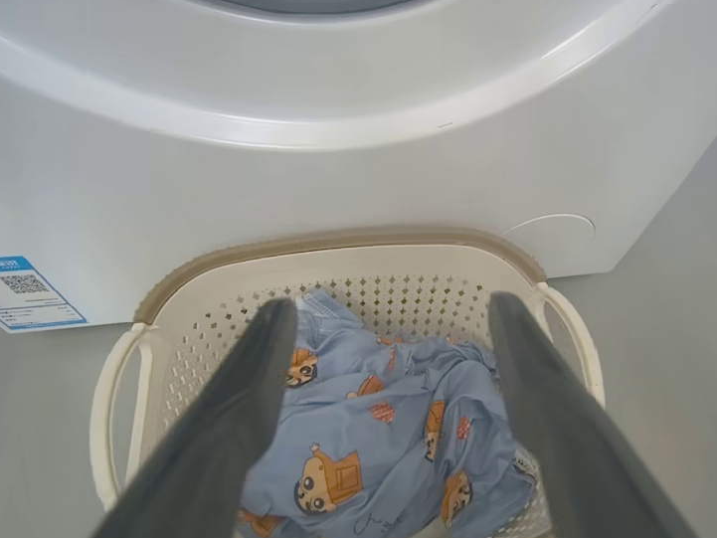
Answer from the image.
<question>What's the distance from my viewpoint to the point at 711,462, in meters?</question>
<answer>Approx. 0.407 m</answer>
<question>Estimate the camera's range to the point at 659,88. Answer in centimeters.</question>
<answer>Approx. 28.4 cm</answer>
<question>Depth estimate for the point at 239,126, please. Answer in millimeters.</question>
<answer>Approx. 291 mm</answer>
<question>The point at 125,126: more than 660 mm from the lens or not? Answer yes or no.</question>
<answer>No</answer>
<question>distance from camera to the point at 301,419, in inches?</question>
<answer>Approx. 14.0 in</answer>
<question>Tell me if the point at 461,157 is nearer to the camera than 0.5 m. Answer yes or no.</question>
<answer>Yes</answer>
